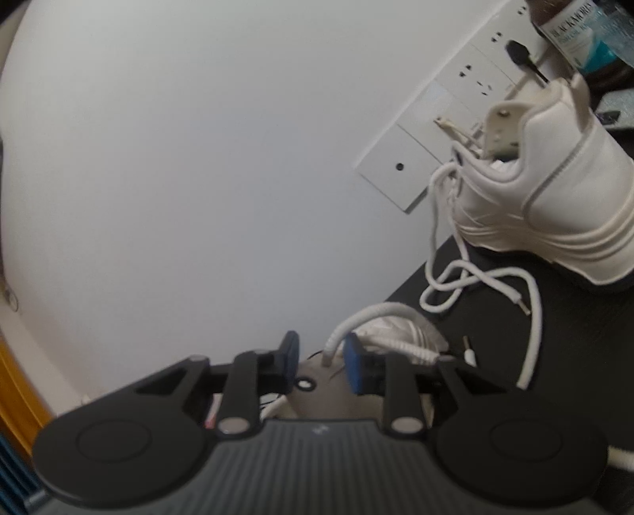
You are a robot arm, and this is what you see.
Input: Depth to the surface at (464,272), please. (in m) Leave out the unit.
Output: 0.281
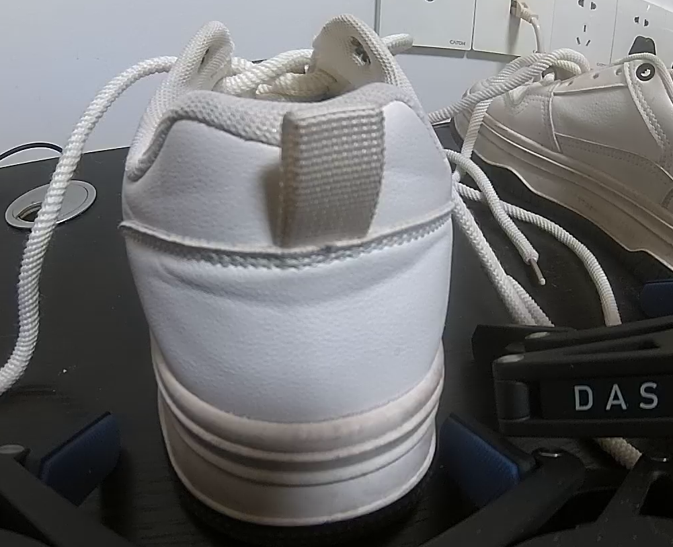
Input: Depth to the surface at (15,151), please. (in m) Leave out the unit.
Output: 0.326
